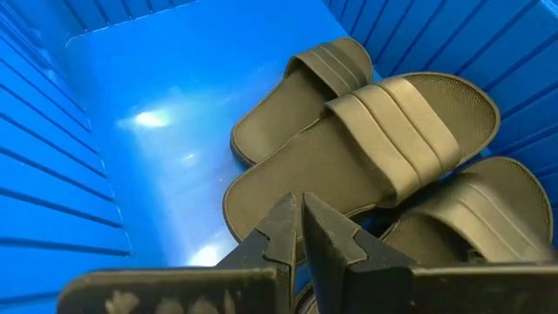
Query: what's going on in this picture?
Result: a dark gripper is reaching over a few olive-brown slide sandals lying in a blue plastic bin.
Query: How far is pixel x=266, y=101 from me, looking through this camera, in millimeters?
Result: 362
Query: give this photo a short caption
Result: slide sandals in a blue bin
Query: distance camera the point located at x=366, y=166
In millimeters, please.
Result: 244
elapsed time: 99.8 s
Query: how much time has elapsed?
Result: 99.8 s
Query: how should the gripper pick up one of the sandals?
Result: pinch it by the strap across the top and lift it gently so it doesn't drag the others along.
